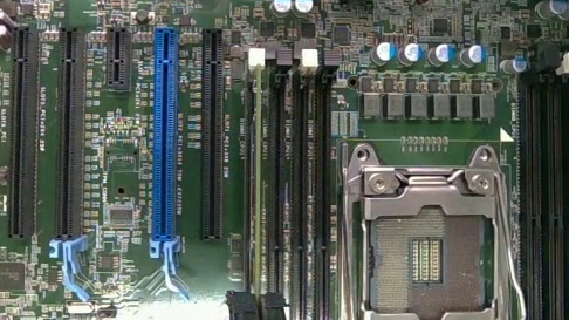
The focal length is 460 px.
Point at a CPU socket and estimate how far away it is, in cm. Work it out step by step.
Position in the image: (429, 285)
Edge pixels: (339, 257), (514, 261)
Size in pixels = √((514 - 339)² + (261 - 257)²) = 175 px
Physical size ≈ 8.0 cm
Distance from the camera = focal length · physical size / size in pixels = 460 · 8.0 / 175 = 21.0 cm
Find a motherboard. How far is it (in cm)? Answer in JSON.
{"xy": [163, 127], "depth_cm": 20.1}
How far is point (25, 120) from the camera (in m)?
0.203
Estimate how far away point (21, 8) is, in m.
0.207
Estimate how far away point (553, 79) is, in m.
0.206
